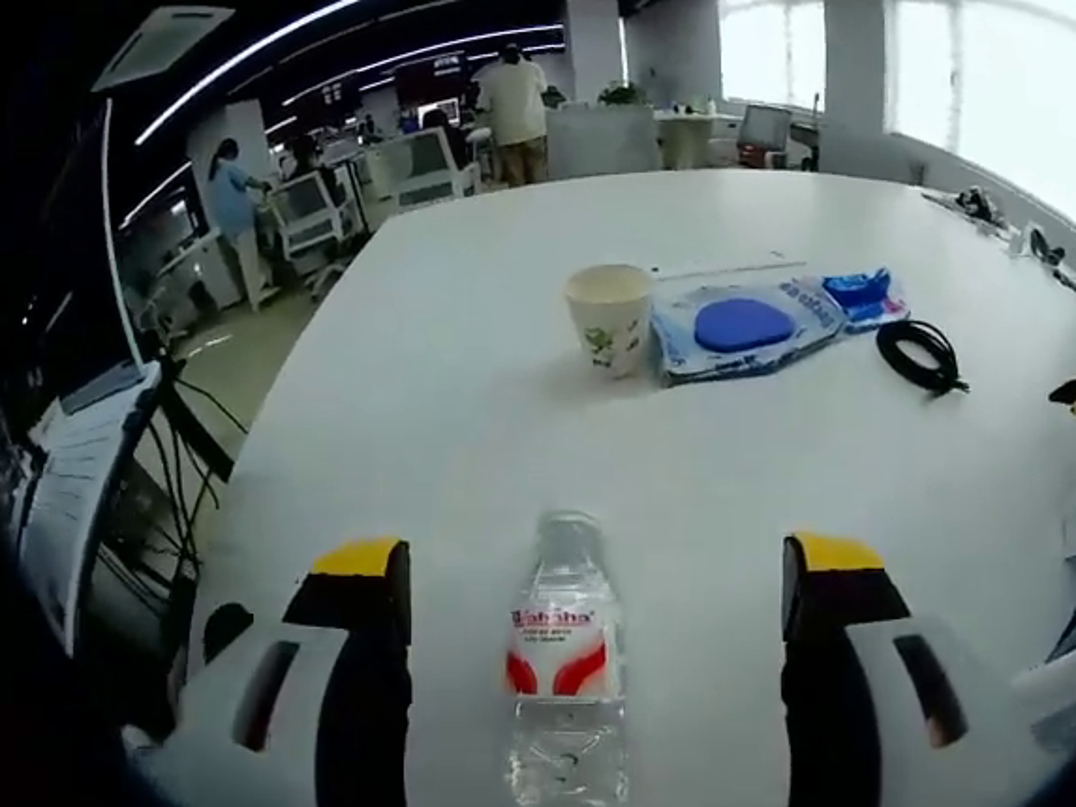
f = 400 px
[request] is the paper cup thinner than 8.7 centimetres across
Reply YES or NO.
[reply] YES.
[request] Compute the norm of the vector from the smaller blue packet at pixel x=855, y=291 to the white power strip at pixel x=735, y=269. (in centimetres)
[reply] 16.2
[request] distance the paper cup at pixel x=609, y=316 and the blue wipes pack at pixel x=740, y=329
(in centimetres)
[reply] 14.7
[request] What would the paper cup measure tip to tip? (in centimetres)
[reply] 9.0
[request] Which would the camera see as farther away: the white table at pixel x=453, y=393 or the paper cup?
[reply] white table
